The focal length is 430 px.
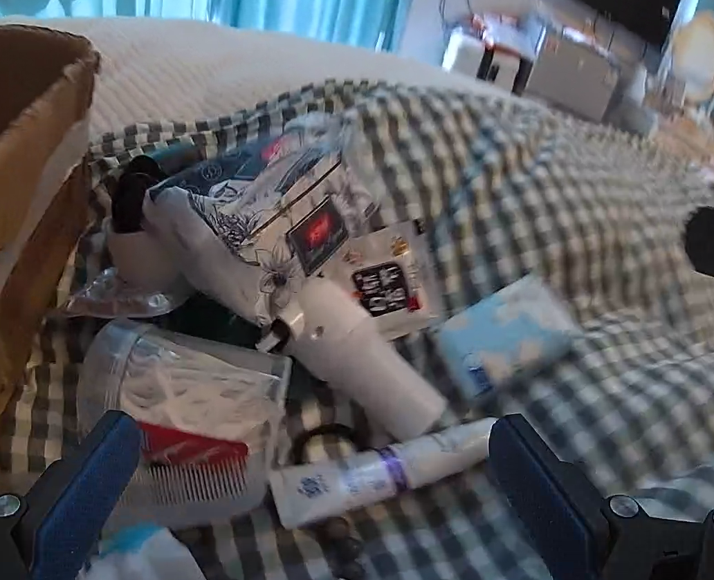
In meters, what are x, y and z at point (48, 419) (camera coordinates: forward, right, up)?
(0.188, -0.174, -0.075)

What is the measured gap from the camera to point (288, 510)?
178 millimetres

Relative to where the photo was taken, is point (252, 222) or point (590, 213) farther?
point (590, 213)

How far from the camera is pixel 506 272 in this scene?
27.3 cm

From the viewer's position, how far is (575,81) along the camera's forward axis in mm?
1430

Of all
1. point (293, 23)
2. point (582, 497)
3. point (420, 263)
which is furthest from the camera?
point (293, 23)

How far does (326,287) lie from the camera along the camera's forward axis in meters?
0.22

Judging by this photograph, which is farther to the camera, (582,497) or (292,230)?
(292,230)

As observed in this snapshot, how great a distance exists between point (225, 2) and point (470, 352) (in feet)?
7.13

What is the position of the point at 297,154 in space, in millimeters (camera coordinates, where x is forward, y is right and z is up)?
(212, -30, 71)

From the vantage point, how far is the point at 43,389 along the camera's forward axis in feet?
0.65

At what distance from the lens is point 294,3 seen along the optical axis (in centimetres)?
173.6

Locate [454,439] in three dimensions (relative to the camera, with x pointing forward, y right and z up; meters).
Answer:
(0.202, 0.050, -0.074)

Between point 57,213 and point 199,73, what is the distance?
25.3 centimetres

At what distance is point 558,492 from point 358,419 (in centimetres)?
15.8

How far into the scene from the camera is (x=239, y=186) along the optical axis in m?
0.20

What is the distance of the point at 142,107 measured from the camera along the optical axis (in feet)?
1.07

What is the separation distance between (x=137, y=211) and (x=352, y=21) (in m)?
2.01

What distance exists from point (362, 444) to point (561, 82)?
1.75m

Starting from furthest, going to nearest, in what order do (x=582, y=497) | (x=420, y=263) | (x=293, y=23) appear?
(x=293, y=23)
(x=420, y=263)
(x=582, y=497)

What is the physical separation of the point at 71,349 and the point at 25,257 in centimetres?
7.7

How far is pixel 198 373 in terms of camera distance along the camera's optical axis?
0.580 feet

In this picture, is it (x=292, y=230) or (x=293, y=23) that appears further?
(x=293, y=23)
